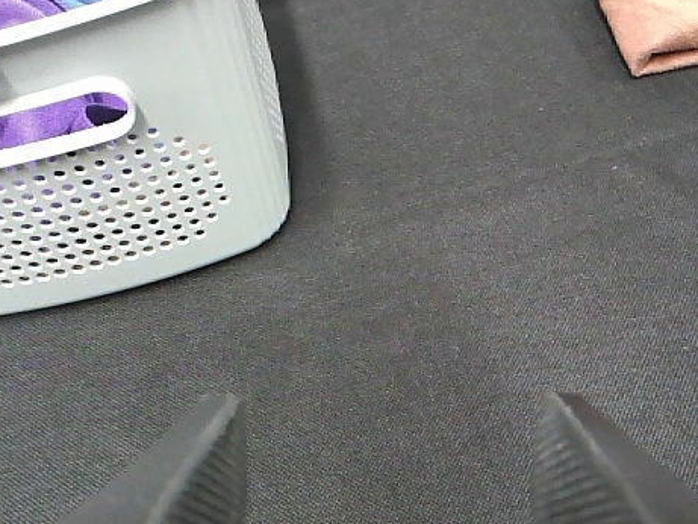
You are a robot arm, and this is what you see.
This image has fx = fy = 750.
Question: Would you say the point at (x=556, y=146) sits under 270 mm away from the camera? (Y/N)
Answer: N

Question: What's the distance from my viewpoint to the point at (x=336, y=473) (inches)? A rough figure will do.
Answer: 15 in

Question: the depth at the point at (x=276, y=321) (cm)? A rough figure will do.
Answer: 44 cm

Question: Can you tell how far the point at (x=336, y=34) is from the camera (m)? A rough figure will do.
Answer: 0.62 m

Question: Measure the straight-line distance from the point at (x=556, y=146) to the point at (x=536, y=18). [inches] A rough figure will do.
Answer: 6 in

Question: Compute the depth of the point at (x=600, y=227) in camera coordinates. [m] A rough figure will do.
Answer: 0.45 m

